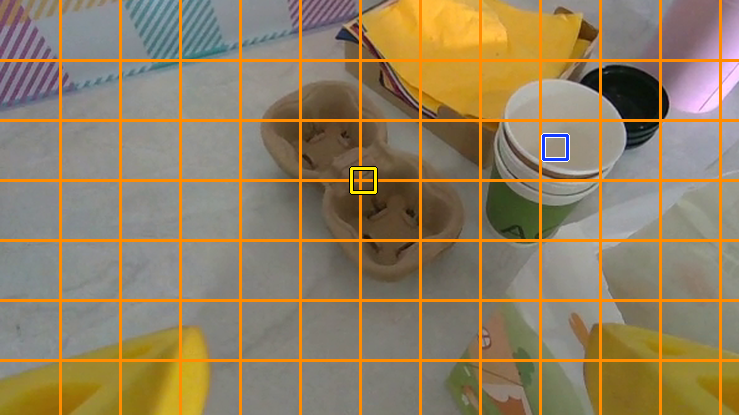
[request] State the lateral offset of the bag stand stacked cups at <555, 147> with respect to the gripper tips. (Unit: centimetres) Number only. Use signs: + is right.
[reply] 11.6
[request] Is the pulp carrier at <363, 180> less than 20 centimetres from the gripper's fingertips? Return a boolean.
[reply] False
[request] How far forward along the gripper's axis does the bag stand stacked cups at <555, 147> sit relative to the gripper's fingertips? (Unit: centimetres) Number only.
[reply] 24.9
